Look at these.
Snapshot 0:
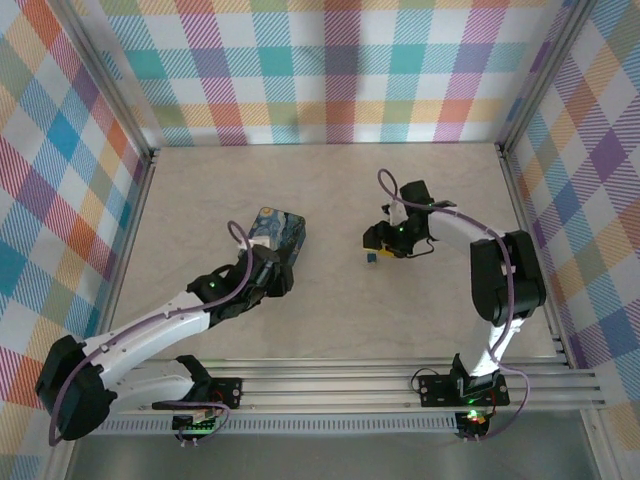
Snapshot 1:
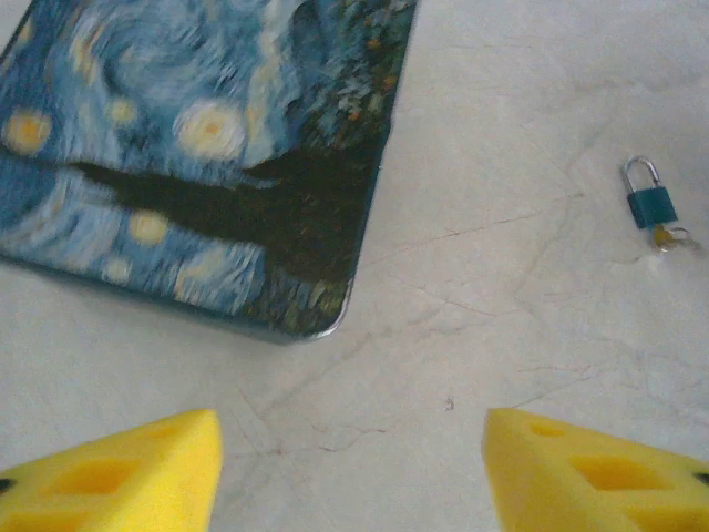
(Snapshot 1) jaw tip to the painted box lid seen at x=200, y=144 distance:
0.107 m.
